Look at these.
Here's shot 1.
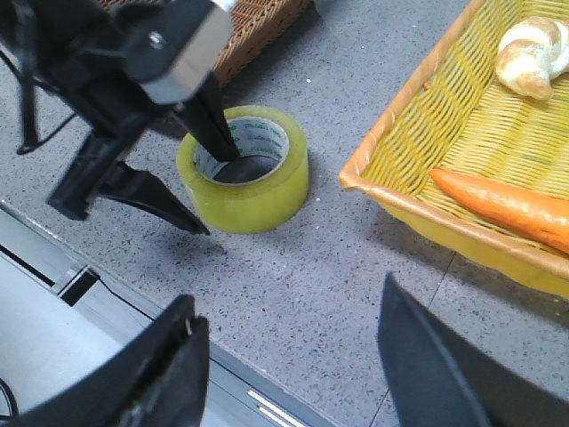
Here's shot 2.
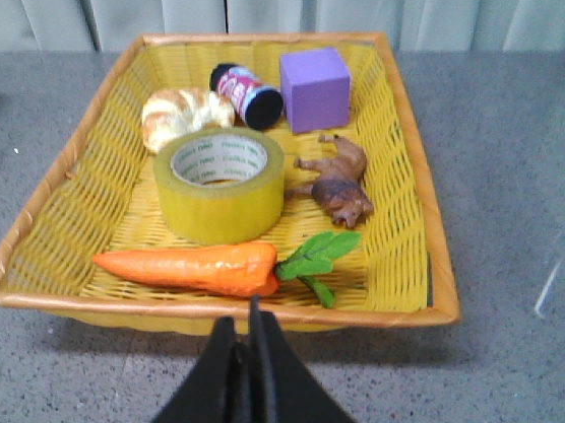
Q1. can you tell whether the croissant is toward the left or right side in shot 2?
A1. left

